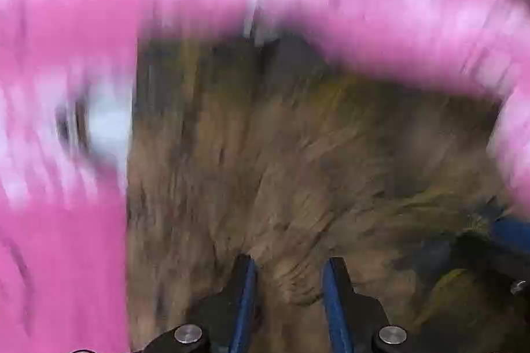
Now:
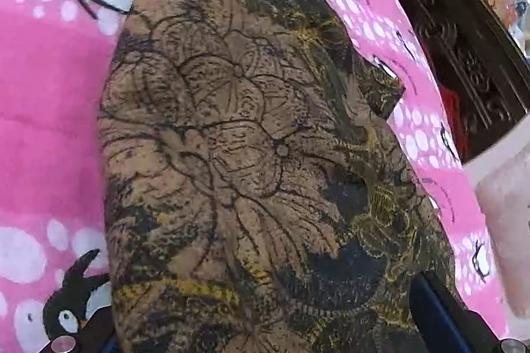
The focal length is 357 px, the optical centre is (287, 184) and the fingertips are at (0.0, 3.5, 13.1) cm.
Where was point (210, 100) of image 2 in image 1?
[227, 224]
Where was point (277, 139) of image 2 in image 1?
[315, 232]
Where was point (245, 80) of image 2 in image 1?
[262, 185]
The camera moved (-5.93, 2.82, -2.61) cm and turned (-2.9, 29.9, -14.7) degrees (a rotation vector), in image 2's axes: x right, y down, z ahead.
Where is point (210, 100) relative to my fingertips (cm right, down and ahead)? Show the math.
In image 1: (227, 224)
Lens distortion: small
Without the rotation = (227, 224) rotated by (2.9, -29.9, 14.7) degrees = (-13, 164)
Shift in x = -13 - 210 = -223 px
Pixels from centre = -13 - 287 = -300 px
Depth = (focal length * move right - pixels from centre * move ahead) / shift = (357 * (-5.93) - (-300) * (-2.61)) / (-223) = (-2117.01 - 783) / (-223) = -2900.01 / (-223) = 13.0 cm
Right of the camera ≈ -2.9 cm
Down from the camera ≈ -3.2 cm
Offset = (right, down, depth) - fingertips = (-2.9, -3.2, 13.0) - (0.0, 3.5, 13.1) = (-2.9, -6.7, -0.1) cm
Between the fingers? no
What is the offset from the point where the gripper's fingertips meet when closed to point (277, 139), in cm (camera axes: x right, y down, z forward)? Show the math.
In image 1: (315, 232)
Lens distortion: small
Without the rotation = (315, 232) rotated by (2.9, -29.9, 14.7) degrees = (107, 198)
Shift in x = 107 - 277 = -170 px
Pixels from centre = 107 - 287 = -180 px
Depth = (focal length * move right - pixels from centre * move ahead) / shift = (357 * (-5.93) - (-180) * (-2.61)) / (-170) = (-2117.01 - 469.8) / (-170) = -2586.81 / (-170) = 15.2 cm
Right of the camera = (x - centre x) * depth / focal length = (277 - 287) * 15.2 / 357 = -0.4 cm
Down from the camera = (y - centre y) * depth / focal length = (139 - 184) * 15.2 / 357 = -1.9 cm
Offset = (right, down, depth) - fingertips = (-0.4, -1.9, 15.2) - (0.0, 3.5, 13.1) = (-0.4, -5.4, 2.1) cm
Between the fingers? no
